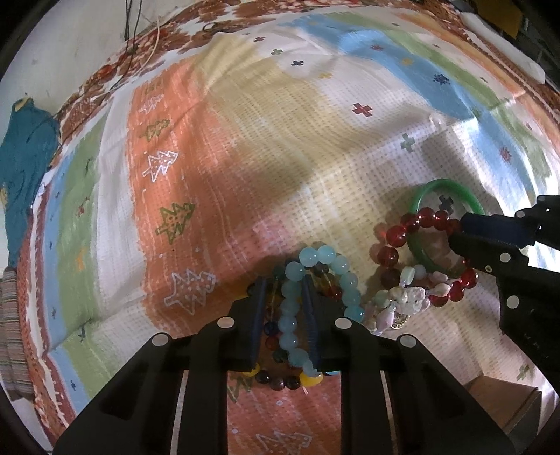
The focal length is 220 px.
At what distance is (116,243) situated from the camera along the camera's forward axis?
0.525 ft

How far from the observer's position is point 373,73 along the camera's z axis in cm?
17.9

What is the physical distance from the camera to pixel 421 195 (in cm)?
12.8

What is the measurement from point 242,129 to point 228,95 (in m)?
0.068

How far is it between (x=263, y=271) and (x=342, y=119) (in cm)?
13.9

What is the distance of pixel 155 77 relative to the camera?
264 mm

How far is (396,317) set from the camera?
0.111 metres

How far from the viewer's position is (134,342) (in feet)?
0.399

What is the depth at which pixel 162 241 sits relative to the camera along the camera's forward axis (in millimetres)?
154

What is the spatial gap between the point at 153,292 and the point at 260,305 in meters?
0.096

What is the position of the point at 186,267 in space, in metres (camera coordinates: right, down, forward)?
(-0.068, 0.025, 0.137)

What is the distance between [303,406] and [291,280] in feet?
0.281

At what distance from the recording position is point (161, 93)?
0.230 meters

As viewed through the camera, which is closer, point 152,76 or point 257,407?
point 257,407

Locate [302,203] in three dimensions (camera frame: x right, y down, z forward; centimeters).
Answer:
(1.2, -1.7, 13.5)

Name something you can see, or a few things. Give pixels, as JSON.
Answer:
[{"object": "pale blue bead bracelet", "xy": [336, 266]}, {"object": "teal garment", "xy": [25, 165]}, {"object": "multicoloured bead bracelet", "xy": [280, 380]}]

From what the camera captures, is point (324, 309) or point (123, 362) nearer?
point (324, 309)

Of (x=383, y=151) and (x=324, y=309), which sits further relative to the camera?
(x=383, y=151)
